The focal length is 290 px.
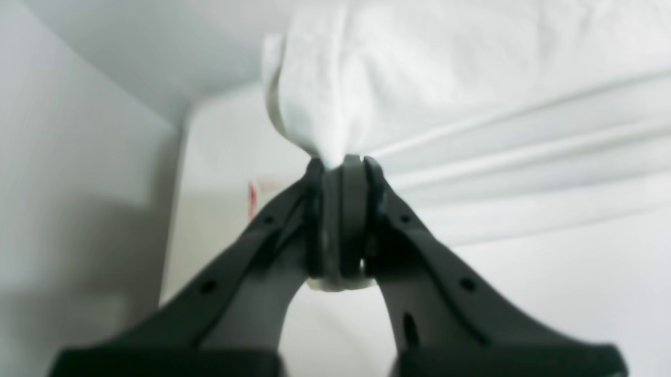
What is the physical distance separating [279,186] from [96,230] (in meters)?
0.314

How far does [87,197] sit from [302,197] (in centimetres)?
53.1

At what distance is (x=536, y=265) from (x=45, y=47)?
73.1cm

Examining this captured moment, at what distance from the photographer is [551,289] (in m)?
0.264

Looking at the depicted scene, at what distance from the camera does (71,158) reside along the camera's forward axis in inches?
17.37

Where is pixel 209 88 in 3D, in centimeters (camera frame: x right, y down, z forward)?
(-26.2, -20.6, 56.5)

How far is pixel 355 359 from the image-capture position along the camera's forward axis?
0.293m

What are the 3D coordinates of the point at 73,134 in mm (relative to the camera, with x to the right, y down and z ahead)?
(-430, -92, 450)

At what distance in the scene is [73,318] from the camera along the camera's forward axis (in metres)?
0.405

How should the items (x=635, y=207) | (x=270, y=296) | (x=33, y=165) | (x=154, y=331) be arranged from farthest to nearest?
(x=33, y=165)
(x=635, y=207)
(x=270, y=296)
(x=154, y=331)

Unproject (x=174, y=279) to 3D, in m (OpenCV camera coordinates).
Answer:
(-0.233, 0.123, 0.397)

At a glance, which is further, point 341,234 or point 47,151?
point 47,151

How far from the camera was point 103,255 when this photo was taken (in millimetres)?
452

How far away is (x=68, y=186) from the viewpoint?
0.433m

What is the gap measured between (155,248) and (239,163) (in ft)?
0.779

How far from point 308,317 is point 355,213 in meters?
0.269

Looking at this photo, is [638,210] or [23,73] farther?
[23,73]

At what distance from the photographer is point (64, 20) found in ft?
1.461

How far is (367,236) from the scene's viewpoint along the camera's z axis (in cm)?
9.7

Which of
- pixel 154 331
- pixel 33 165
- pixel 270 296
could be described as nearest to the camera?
pixel 154 331

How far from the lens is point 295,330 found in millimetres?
322

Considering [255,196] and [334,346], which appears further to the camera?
[255,196]

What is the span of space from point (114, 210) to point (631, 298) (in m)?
0.682
